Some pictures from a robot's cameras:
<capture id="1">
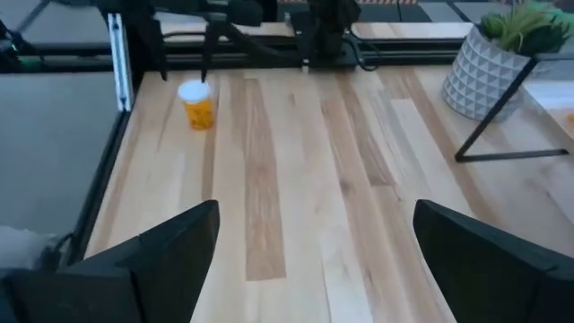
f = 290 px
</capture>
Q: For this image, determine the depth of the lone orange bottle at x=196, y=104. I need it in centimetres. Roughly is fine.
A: 43 centimetres
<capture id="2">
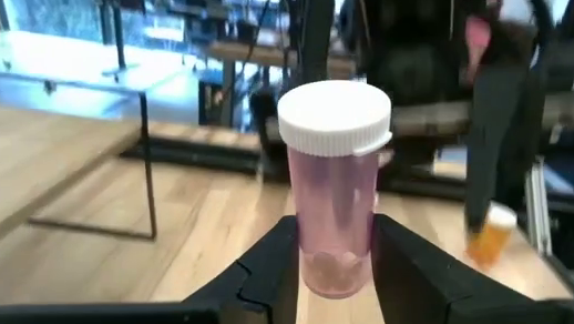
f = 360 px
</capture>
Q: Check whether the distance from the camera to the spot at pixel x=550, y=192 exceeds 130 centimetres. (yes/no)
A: No
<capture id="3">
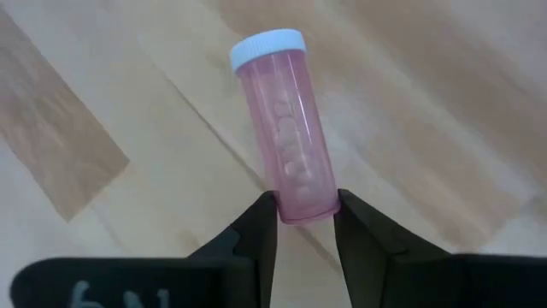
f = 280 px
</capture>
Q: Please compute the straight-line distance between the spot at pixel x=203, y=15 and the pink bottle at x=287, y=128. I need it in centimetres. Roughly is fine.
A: 10 centimetres
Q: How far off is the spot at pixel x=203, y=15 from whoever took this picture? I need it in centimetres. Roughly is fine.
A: 15 centimetres
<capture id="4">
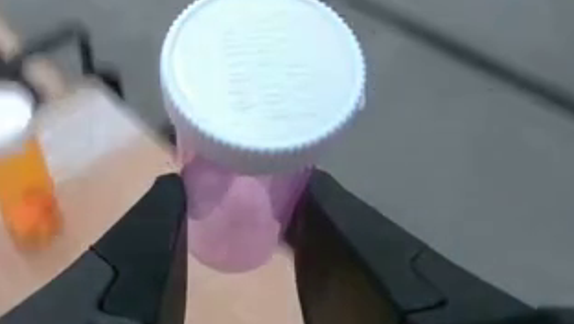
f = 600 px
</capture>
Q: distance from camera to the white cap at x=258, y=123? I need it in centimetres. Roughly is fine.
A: 8 centimetres
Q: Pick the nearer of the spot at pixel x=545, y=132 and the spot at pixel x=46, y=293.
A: The spot at pixel x=46, y=293
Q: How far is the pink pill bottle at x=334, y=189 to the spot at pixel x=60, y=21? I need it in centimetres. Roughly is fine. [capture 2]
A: 501 centimetres
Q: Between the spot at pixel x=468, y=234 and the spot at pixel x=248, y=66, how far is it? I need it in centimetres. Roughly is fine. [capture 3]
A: 12 centimetres
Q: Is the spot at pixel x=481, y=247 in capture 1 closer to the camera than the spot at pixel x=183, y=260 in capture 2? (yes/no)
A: Yes
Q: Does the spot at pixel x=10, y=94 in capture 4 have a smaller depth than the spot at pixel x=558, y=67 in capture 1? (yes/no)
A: Yes
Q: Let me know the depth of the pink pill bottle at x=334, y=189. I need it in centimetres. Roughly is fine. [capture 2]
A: 9 centimetres
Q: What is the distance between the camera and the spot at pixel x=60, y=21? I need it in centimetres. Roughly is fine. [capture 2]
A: 410 centimetres
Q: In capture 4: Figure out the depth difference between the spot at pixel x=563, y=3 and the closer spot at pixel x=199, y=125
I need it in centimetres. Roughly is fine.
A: 196 centimetres
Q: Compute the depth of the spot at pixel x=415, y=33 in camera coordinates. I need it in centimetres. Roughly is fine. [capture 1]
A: 68 centimetres
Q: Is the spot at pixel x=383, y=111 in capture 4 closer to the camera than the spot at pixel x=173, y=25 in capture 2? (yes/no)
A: Yes
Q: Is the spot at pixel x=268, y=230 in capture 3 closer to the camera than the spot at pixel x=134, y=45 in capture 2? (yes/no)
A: Yes
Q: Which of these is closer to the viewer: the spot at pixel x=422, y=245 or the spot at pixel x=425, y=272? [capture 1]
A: The spot at pixel x=422, y=245
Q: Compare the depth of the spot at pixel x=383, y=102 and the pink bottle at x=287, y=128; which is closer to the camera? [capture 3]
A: The pink bottle at x=287, y=128
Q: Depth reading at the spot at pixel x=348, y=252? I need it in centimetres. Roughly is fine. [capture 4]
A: 8 centimetres
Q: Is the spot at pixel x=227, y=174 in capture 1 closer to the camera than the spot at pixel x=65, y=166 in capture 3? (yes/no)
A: No
